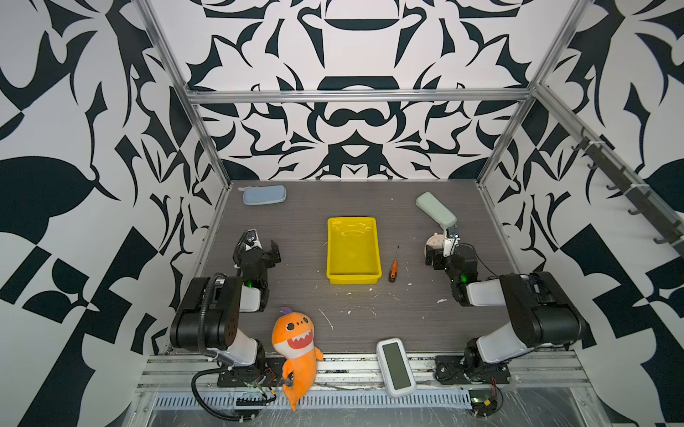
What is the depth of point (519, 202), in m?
1.016
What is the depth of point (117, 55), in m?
0.686
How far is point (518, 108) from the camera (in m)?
0.992
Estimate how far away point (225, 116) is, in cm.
102.7
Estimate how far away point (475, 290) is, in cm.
66.7
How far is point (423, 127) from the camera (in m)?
1.083
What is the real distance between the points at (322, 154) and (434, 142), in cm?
47.8
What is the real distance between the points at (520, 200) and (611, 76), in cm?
44.6
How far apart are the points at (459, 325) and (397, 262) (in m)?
0.270
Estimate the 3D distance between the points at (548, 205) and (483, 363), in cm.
55.8
